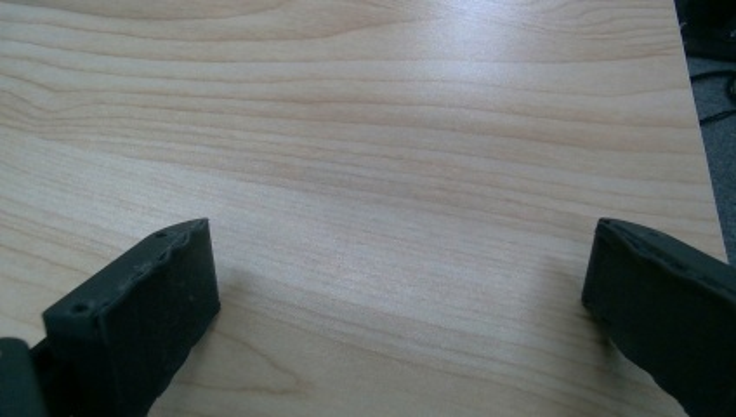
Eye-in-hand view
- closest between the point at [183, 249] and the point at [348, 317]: the point at [183, 249]
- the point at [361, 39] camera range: 13.7 cm
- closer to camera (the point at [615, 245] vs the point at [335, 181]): the point at [615, 245]
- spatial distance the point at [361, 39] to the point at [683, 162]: 11.0 cm
